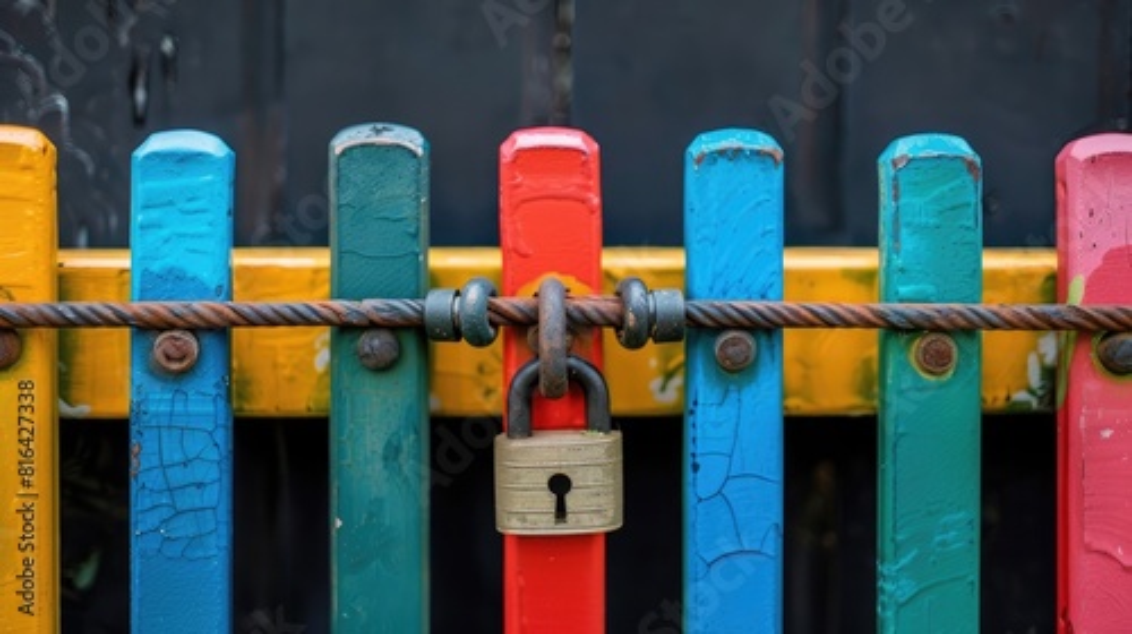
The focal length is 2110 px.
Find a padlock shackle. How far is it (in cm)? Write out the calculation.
Position in the image: (578, 377)
Edges: (508, 401), (607, 390)
Span in pixels = √((607 − 508)² + (401 − 390)²) = 100 px
Real span ≈ 4.1 cm
Distance from the camera = focal length × real span ÷ span in pixels = 2110 × 4.1 ÷ 100 = 86.5 cm
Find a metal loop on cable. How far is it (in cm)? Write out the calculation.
Position in the image: (553, 340)
Edges: (551, 279), (553, 397)
Span in pixels = √((553 − 551)² + (397 − 279)²) = 118 px
Real span ≈ 4.7 cm
Distance from the camera = focal length × real span ÷ span in pixels = 2110 × 4.7 ÷ 118 = 84.0 cm
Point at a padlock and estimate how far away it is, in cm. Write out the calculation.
Position in the image: (558, 463)
Edges: (555, 533), (571, 356)
Span in pixels = √((571 − 555)² + (533 − 356)²) = 178 px
Real span ≈ 7.1 cm
Distance from the camera = focal length × real span ÷ span in pixels = 2110 × 7.1 ÷ 178 = 84.2 cm
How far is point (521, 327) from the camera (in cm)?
86.2
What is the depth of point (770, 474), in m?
0.877
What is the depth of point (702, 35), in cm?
105.5
